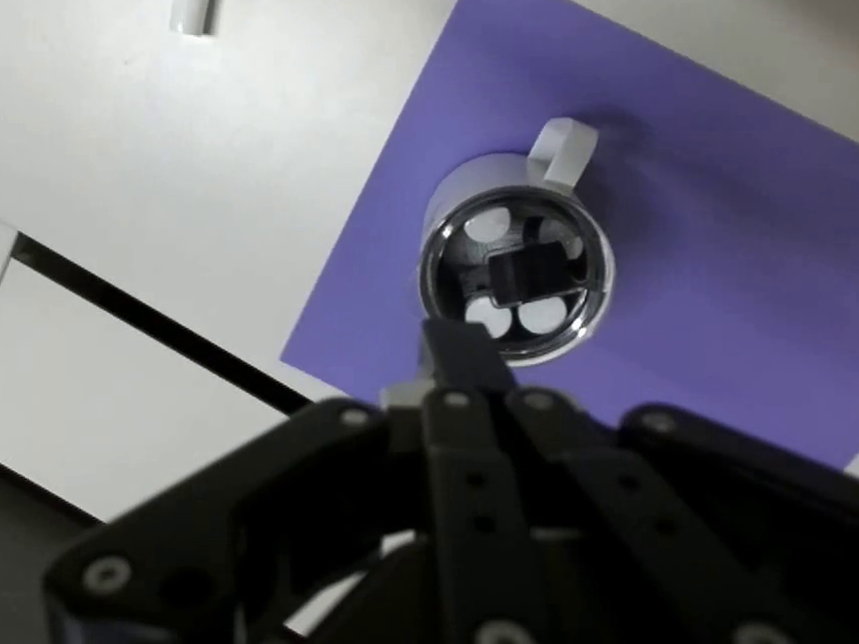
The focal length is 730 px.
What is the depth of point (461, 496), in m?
0.094
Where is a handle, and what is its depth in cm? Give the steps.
Location: (573, 139)
Opposite edges: (545, 184), (577, 121)
Size in pixels = sqrt((577 - 545)^2 + (184 - 121)^2) = 71 px
Real size ≈ 3.0 cm
Depth = focal length * real size / size in pixels = 730 * 3.0 / 71 = 30.8 cm
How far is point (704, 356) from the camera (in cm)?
42.3
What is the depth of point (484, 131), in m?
0.403
